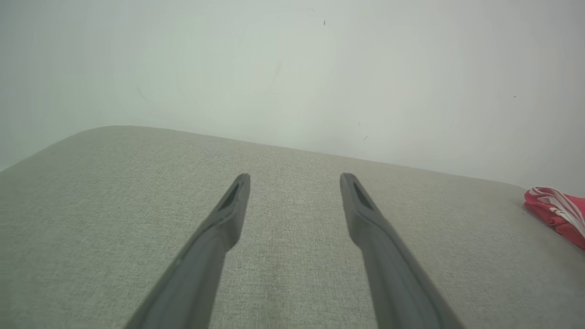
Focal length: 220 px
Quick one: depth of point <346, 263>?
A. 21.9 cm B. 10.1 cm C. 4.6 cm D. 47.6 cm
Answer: A
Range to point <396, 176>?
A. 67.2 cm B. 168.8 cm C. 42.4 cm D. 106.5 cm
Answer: C
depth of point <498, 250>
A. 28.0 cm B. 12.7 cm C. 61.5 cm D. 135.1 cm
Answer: A
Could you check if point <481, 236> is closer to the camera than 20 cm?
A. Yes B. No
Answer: B
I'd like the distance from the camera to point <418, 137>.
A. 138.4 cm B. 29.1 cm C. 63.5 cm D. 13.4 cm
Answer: C
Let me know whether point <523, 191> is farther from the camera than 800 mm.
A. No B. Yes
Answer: A
